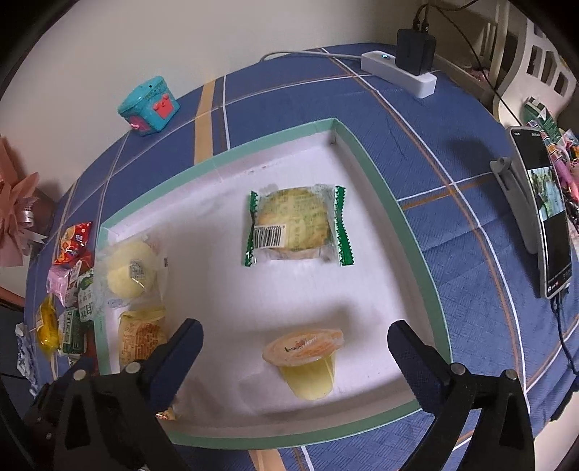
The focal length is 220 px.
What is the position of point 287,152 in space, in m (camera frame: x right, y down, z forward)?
(-0.005, -0.096, 0.195)

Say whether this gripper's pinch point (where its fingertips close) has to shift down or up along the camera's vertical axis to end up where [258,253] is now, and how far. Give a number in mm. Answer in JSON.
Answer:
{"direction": "up", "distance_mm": 38}

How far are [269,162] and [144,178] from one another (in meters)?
0.185

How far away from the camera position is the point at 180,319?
16.6 centimetres

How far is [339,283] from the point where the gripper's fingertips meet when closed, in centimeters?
4.2

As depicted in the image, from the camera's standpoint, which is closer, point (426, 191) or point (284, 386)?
point (284, 386)

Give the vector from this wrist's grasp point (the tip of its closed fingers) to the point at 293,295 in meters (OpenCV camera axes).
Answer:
(-0.001, -0.008, 0.027)

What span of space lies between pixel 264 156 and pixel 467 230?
7.66 inches

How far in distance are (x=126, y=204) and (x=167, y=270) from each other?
14.9 centimetres

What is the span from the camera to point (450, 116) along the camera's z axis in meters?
0.191

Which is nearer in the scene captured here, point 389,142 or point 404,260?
point 404,260

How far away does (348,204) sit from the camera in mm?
171

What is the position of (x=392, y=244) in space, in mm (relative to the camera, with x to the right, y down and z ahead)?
(71, -7, 150)

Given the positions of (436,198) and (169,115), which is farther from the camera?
(169,115)

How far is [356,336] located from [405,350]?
0.058 metres

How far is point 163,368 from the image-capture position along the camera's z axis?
6.4 centimetres

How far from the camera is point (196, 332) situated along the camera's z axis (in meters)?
0.094

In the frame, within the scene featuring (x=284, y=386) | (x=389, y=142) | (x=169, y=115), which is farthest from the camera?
(x=169, y=115)

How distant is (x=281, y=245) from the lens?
0.146 m

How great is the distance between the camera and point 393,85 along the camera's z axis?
0.733 ft

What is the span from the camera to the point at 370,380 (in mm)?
127

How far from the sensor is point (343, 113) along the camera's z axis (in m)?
0.211

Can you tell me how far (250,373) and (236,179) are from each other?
0.562ft

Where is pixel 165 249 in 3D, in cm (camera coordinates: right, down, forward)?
(-12.5, -0.6, 19.2)

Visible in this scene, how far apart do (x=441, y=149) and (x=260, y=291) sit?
0.225 metres

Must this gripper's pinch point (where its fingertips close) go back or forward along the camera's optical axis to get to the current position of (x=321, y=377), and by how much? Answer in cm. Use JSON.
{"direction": "back", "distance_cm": 2.0}

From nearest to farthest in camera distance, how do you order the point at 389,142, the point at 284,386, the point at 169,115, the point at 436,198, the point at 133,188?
the point at 284,386 → the point at 436,198 → the point at 389,142 → the point at 133,188 → the point at 169,115
